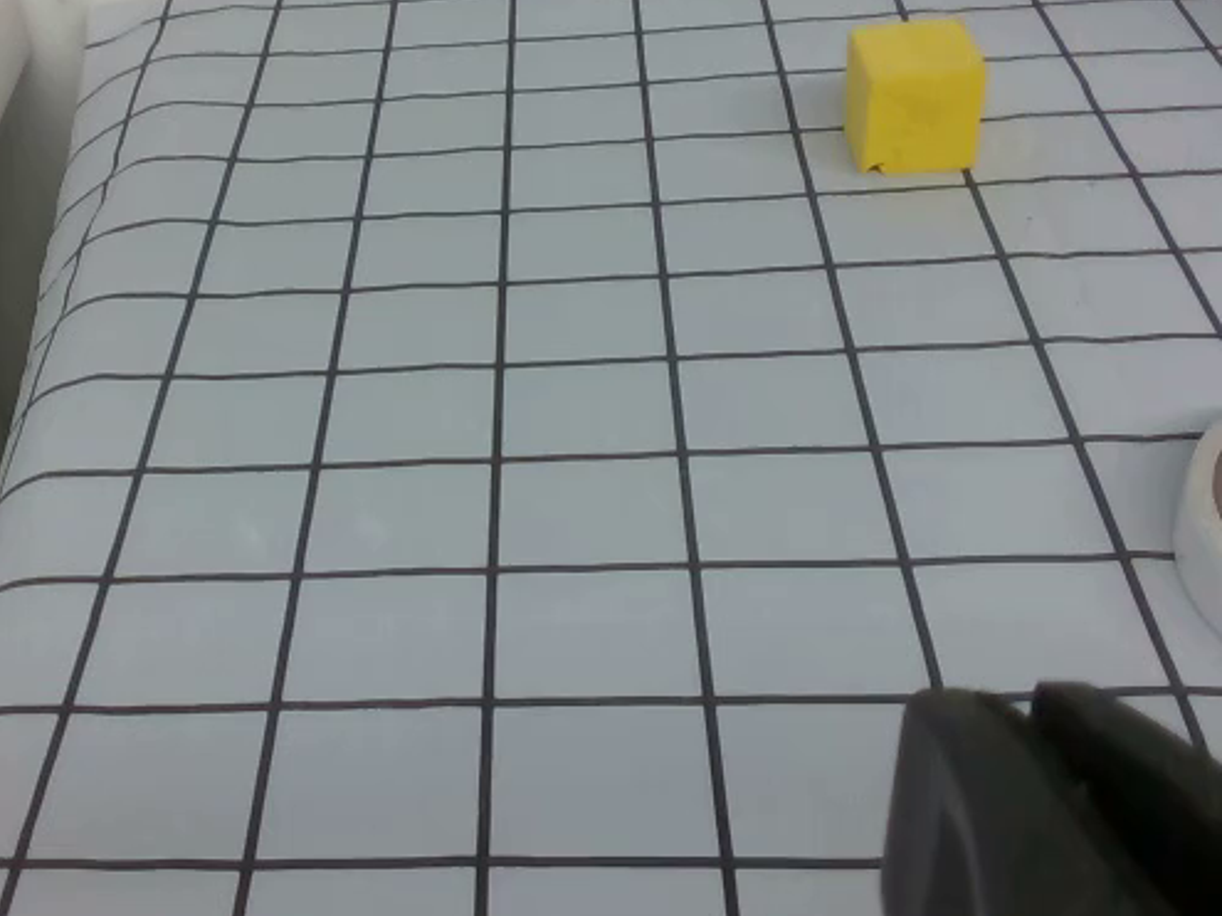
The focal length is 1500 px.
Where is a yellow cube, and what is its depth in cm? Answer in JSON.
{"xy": [914, 92], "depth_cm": 46.4}
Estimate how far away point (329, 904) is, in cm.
29.6
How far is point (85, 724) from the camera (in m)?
0.336
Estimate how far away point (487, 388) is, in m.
0.416
